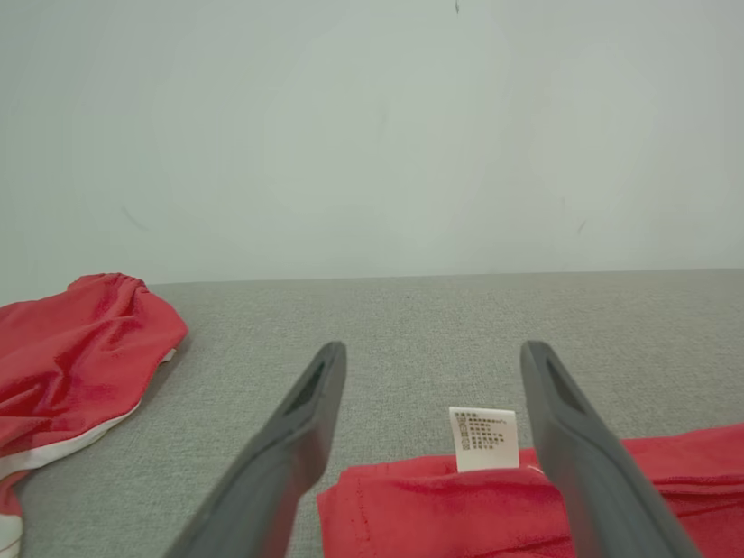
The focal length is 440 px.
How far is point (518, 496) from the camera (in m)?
0.180
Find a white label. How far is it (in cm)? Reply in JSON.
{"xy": [484, 437], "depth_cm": 17.4}
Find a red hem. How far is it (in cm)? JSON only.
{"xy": [409, 532], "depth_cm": 16.5}
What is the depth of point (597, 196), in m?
0.553
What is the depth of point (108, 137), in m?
0.472
